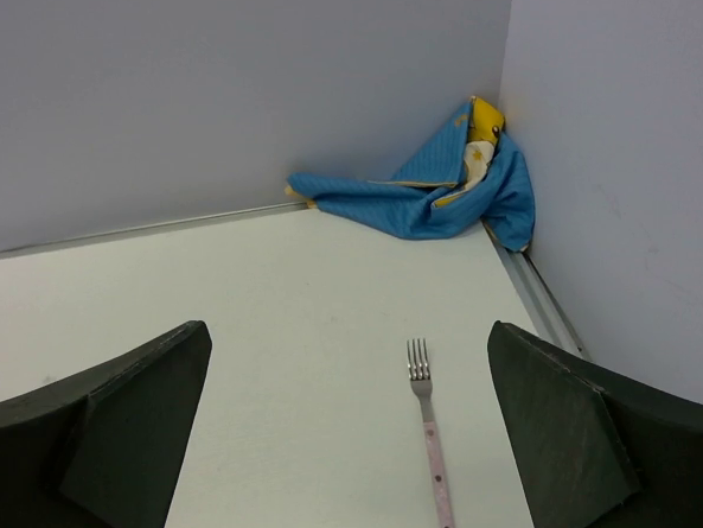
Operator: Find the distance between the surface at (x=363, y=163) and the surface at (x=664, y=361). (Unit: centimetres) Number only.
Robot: 50.0
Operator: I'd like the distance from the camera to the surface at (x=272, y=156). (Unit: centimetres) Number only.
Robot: 73.7
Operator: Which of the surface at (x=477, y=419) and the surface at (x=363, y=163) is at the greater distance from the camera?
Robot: surface at (x=363, y=163)
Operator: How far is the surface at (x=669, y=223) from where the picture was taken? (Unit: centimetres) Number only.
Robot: 40.8
